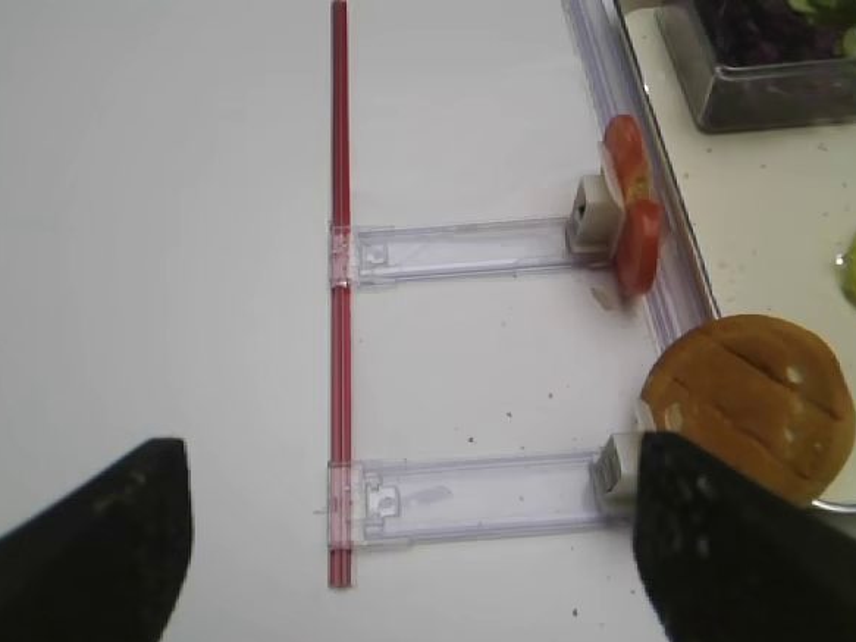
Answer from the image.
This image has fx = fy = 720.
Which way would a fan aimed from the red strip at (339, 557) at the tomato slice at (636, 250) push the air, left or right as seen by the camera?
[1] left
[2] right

2

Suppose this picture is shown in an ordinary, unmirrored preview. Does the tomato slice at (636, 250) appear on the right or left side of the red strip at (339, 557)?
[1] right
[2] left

1

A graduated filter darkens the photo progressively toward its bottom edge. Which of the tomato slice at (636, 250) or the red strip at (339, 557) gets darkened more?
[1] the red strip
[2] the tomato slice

1

